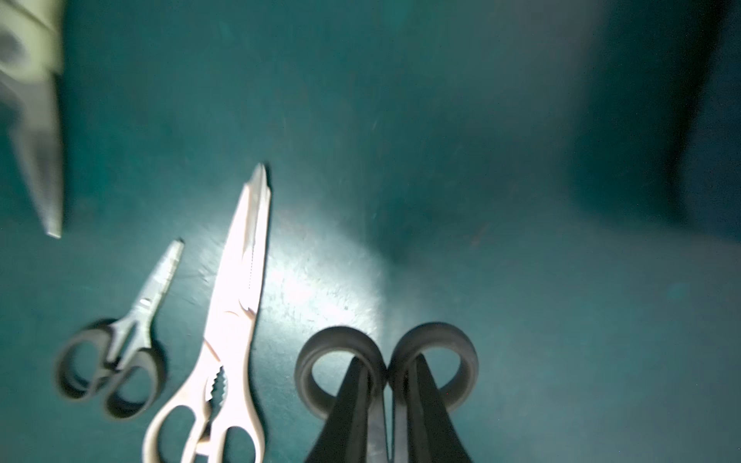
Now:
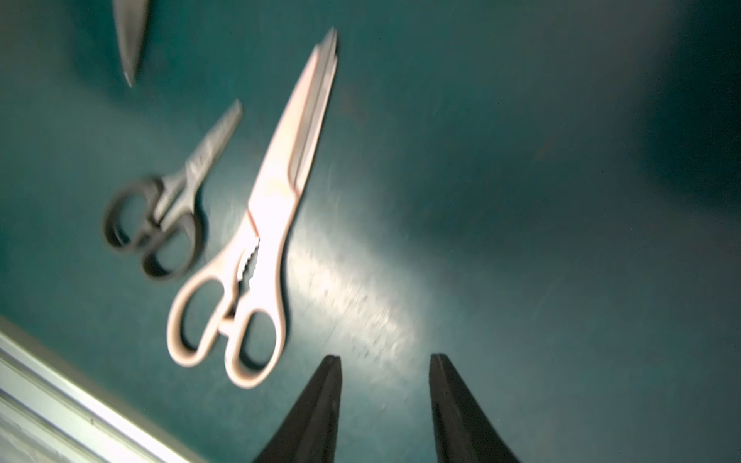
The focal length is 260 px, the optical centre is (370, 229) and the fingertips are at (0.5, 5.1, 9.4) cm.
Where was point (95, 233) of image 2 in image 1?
[49, 387]
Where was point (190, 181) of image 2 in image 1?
[141, 320]
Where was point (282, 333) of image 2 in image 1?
[261, 444]
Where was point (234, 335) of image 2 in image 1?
[213, 452]
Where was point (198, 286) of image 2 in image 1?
[167, 416]
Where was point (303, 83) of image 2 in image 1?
[239, 218]
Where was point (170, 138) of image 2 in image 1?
[110, 281]
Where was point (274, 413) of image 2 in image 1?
out of view
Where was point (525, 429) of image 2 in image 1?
out of view
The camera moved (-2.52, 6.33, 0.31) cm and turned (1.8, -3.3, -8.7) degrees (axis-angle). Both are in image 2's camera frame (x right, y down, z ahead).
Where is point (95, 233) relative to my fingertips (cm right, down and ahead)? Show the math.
Same point in image 1: (49, 387)
Lens distortion: small, but non-square pixels can throw off triangulation
Depth ≈ 17.1 cm
Right of the camera = (x − centre x) × depth / focal length = (95 − 370) × 17.1 / 260 = -18.1 cm
Down from the camera = (y − centre y) × depth / focal length = (233 − 229) × 17.1 / 260 = 0.3 cm
Offset = (right, down, depth) − fingertips = (-18.1, 0.3, 17.1) − (0.5, 5.1, 9.4) = (-18.6, -4.8, 7.7) cm
If I closed now, would that point be between the fingertips? no
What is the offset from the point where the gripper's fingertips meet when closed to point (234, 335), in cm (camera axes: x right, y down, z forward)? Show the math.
Same point in image 1: (213, 452)
Lens distortion: small
With the camera's turn undone = (213, 452) rotated by (-1.8, 3.3, 8.7) degrees = (197, 433)
Parallax in y = 433 − 335 = 98 px
Pixels from centre = 433 − 229 = 204 px
Depth = (focal length × move down − pixels from centre × move ahead) / parallax = (260 × 6.33 − 204 × 0.31) / 98 = (1645.8 − 63.24) / 98 = 1582.56 / 98 = 16.1 cm
Right of the camera ≈ -8.4 cm
Down from the camera ≈ 6.2 cm
Offset = (right, down, depth) − fingertips = (-8.4, 6.2, 16.1) − (0.5, 5.1, 9.4) = (-8.9, 1.1, 6.7) cm
If I closed now, would that point be between the fingertips? no
